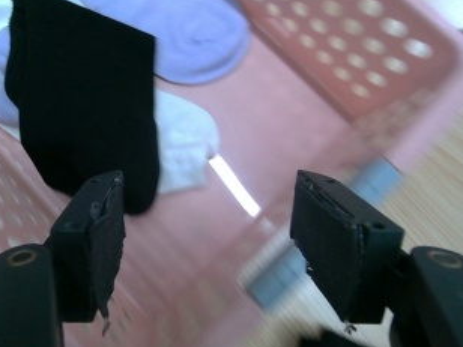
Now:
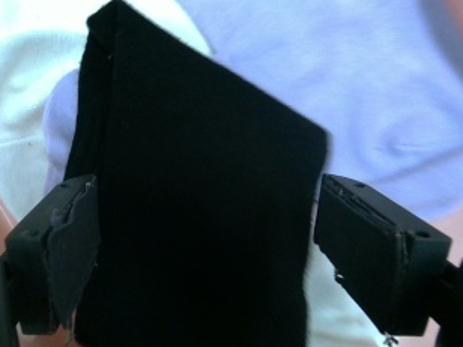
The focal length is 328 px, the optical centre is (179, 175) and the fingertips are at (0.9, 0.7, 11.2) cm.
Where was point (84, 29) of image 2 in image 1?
[10, 3]
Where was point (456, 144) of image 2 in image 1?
[225, 31]
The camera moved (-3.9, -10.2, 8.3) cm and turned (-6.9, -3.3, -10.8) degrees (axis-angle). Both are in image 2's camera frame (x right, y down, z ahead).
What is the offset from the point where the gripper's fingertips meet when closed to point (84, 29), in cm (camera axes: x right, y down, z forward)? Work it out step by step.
In image 1: (10, 3)
Lens distortion: small
Without the rotation = (10, 3) rotated by (6.9, 3.3, 10.8) degrees = (61, -75)
Disparity in y = -75 − 29 = -104 px
Pixels from centre = -75 − 175 = -250 px
Depth = (focal length × move down − pixels from centre × move ahead) / disparity = (328 × (-10.2) − (-250) × 8.3) / (-104) = (-3345.6 − (-2075)) / (-104) = -1270.6 / (-104) = 12.2 cm
Right of the camera = (x − centre x) × depth / focal length = (84 − 179) × 12.2 / 328 = -3.5 cm
Down from the camera = (y − centre y) × depth / focal length = (29 − 175) × 12.2 / 328 = -5.4 cm
From the fingertips = (right, down, depth) − fingertips = (-3.5, -5.4, 12.2) − (0.9, 0.7, 11.2) = (-4.4, -6.1, 1.0) cm
Would the fingertips close on that exact spot? no
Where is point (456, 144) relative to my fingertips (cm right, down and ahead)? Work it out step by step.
In image 1: (225, 31)
Lens distortion: small
Without the rotation = (225, 31) rotated by (6.9, 3.3, 10.8) degrees = (280, -7)
Disparity in x = 280 − 456 = -176 px
Pixels from centre = 280 − 179 = 101 px
Depth = (focal length × move right − pixels from centre × move ahead) / disparity = (328 × (-3.9) − 101 × 8.3) / (-176) = (-1279.2 − 838.3) / (-176) = -2117.5 / (-176) = 12.0 cm
Right of the camera = (x − centre x) × depth / focal length = (456 − 179) × 12.0 / 328 = 10.1 cm
Down from the camera = (y − centre y) × depth / focal length = (144 − 175) × 12.0 / 328 = -1.1 cm
From the fingertips = (right, down, depth) − fingertips = (10.1, -1.1, 12.0) − (0.9, 0.7, 11.2) = (9.2, -1.8, 0.8) cm
Would the fingertips close on that exact spot? no
